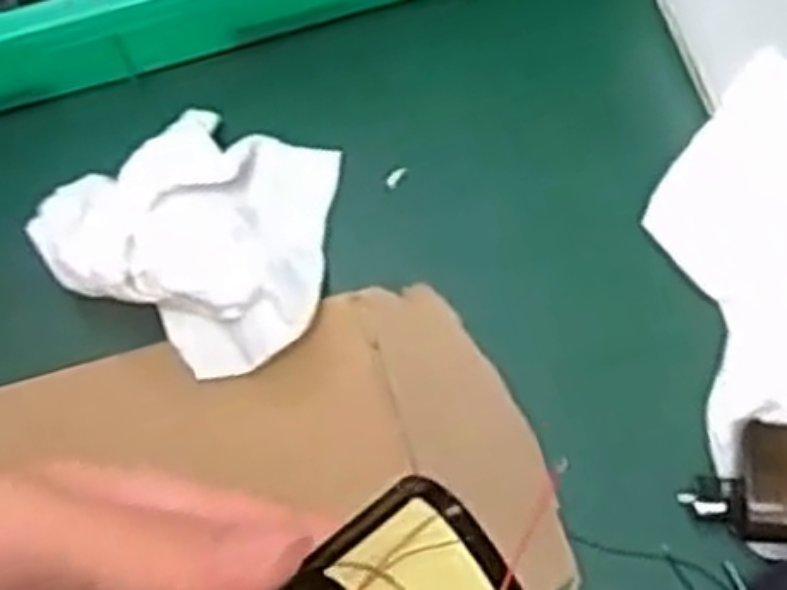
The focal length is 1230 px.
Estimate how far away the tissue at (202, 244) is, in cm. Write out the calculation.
Opposite edges: (25, 232), (326, 232)
True span ≈ 10.0 cm
Span in the image = 326 - 25 = 301 px
Distance = focal length · true span / span in the image = 1230 · 10.0 / 301 = 40.9 cm
